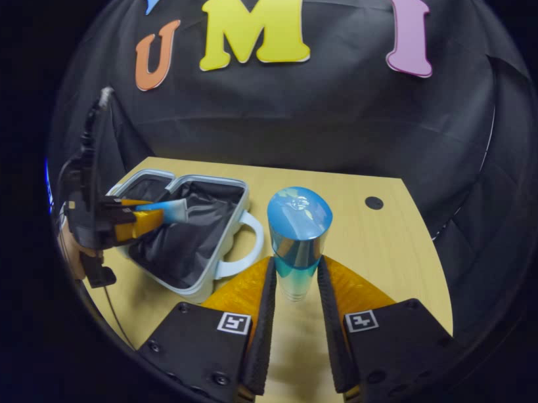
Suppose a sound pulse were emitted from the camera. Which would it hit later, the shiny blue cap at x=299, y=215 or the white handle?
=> The white handle.
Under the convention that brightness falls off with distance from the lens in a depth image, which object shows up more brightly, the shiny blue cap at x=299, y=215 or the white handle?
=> The shiny blue cap.
